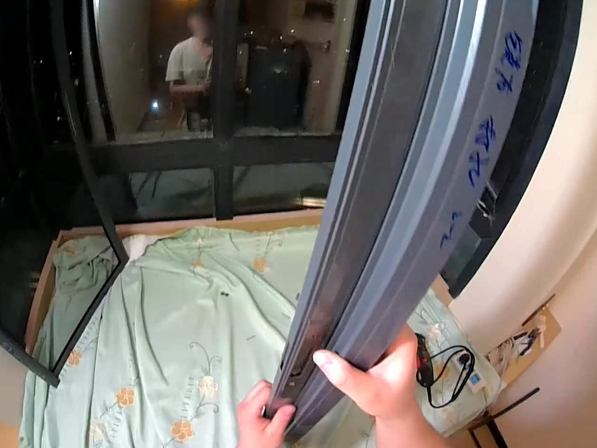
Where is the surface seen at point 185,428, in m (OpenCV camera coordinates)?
(-0.284, 0.543, 0.587)

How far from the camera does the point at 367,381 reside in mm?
206

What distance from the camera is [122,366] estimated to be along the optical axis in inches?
26.07

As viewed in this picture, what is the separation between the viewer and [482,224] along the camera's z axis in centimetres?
81.8

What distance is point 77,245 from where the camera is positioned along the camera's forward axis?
2.980 ft

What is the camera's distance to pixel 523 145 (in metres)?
0.620

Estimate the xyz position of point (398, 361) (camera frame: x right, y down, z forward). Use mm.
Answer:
(83, 117, 218)

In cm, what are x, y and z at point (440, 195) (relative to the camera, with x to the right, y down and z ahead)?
(6.6, -1.2, 12.6)

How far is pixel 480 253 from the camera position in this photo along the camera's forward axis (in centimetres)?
83.2

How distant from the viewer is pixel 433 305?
97.3cm

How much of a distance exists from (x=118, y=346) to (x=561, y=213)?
4.238ft

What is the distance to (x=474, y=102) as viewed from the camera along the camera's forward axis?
0.099 m

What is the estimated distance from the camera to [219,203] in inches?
42.55
